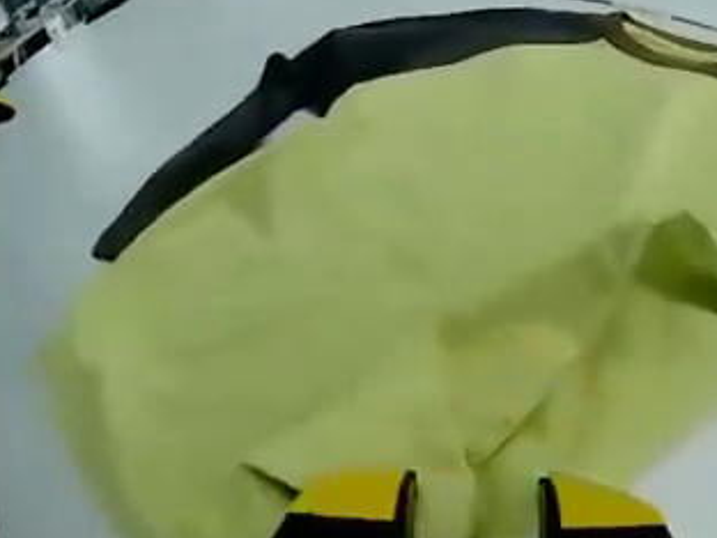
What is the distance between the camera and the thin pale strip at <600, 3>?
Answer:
32.0 centimeters.
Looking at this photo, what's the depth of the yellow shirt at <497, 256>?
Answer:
17.7 centimeters.
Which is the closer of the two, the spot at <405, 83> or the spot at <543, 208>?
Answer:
The spot at <543, 208>.
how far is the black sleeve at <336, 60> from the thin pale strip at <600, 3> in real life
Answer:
22.9 centimeters.
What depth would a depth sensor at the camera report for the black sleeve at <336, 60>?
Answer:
29.7 centimeters.
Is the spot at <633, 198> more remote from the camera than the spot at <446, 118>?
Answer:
No.
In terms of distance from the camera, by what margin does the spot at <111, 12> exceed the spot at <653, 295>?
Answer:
94.3 centimeters.
